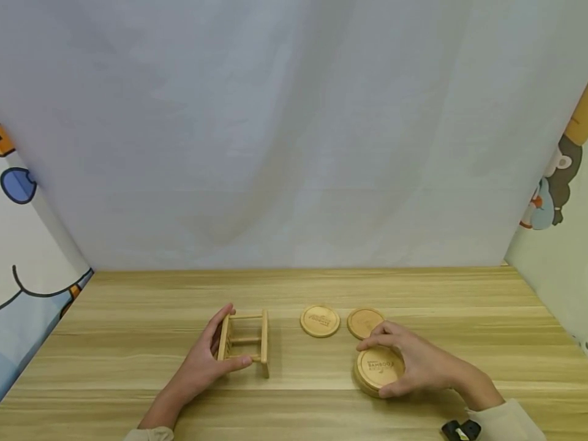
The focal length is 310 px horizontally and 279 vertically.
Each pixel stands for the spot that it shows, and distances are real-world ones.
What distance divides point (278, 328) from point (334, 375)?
5.50 inches

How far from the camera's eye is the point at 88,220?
0.69 metres

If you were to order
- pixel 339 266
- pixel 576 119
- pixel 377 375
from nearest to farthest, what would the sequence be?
pixel 377 375 < pixel 576 119 < pixel 339 266

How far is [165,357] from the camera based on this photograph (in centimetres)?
57.7

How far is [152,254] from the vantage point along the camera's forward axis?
0.75 meters

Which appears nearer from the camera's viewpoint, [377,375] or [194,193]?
[377,375]

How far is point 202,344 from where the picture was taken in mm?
516

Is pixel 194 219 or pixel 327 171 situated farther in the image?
pixel 194 219

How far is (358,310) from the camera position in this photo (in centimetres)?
63.9

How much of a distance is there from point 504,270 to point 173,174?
30.52 inches

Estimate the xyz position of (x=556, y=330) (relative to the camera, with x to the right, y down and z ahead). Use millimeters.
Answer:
(491, 227, 593)

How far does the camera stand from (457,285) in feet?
2.26

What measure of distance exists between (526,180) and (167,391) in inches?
30.19

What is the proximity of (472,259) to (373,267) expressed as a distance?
23.1 centimetres

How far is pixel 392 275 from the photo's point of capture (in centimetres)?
72.1

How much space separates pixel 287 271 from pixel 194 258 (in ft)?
0.74

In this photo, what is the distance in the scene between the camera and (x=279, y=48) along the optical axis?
486mm

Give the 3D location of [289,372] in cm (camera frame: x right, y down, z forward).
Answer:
(-0.9, 29.5, 54.4)

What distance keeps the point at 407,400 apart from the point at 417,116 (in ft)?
1.74

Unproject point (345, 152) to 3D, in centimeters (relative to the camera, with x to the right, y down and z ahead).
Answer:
(9.9, -14.5, 60.2)

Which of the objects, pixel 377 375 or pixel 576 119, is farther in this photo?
pixel 576 119

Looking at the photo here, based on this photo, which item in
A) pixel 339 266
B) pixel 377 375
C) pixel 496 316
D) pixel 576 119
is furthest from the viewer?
pixel 339 266

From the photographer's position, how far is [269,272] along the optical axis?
0.74 metres
